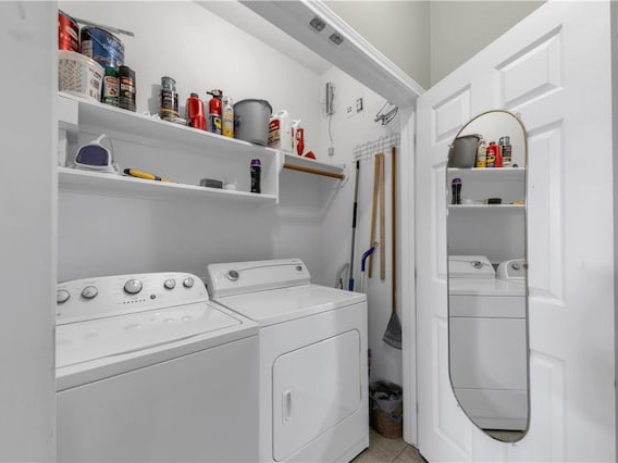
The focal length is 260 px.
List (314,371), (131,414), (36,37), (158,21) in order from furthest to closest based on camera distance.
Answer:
1. (158,21)
2. (314,371)
3. (131,414)
4. (36,37)

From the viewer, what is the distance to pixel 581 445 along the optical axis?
2.91 ft

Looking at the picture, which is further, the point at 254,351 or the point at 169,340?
the point at 254,351

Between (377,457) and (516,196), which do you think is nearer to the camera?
(516,196)

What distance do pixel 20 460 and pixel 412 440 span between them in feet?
6.49

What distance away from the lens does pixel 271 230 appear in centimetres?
221

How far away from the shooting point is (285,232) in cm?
229

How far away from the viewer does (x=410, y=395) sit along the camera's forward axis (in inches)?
64.2

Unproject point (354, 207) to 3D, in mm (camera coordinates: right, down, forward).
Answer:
(384, -208, 2236)

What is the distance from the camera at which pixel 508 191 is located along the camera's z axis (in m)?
1.15

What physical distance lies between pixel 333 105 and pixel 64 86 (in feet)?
6.37

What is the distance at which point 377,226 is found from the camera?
6.95 ft

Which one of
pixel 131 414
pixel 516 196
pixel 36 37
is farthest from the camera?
pixel 516 196

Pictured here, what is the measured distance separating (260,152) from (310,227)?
88 centimetres

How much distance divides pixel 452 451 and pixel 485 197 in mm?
1298

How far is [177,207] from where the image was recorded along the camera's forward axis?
176 cm

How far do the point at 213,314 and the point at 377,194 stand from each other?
1484mm

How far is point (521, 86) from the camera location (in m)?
1.07

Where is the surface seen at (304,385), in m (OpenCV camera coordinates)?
(-0.03, 0.78, 1.32)

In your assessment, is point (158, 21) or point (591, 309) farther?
point (158, 21)

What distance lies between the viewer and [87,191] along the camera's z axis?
56.5 inches

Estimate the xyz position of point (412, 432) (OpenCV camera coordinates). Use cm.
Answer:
(65, 125, 163)

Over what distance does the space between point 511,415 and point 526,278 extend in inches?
23.7
